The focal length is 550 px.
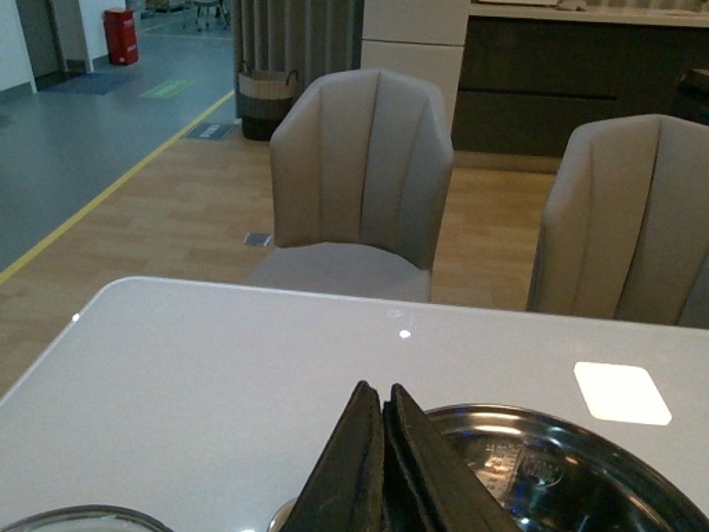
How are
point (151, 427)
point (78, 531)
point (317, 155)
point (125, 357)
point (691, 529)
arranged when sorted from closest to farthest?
1. point (691, 529)
2. point (78, 531)
3. point (151, 427)
4. point (125, 357)
5. point (317, 155)

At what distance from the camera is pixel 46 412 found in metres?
0.571

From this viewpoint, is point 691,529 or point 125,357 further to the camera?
point 125,357

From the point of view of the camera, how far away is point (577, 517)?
0.385 meters

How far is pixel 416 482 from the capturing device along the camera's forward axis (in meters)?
0.075

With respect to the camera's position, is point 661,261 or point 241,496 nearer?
point 241,496

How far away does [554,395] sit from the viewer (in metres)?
0.647

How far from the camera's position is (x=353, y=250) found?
1579 millimetres

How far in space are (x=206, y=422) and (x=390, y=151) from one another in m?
1.030

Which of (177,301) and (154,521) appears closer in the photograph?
(154,521)

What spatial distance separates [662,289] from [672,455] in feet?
2.356

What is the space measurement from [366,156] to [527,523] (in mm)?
1208

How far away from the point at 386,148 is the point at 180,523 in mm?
1154

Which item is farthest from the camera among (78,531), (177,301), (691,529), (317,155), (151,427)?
(317,155)

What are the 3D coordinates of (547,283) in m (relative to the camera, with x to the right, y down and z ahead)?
(0.402, 0.038, 1.165)

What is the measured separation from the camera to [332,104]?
4.763 ft

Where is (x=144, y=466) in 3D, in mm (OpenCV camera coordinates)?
(-204, 194, 518)

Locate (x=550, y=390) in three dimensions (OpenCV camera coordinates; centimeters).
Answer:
(23.1, 14.7, 65.4)

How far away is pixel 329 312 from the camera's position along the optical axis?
767mm

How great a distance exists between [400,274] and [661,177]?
630 mm

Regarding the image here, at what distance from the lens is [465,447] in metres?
0.388

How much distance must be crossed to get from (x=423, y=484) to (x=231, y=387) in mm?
583

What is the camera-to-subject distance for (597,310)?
1.245 meters
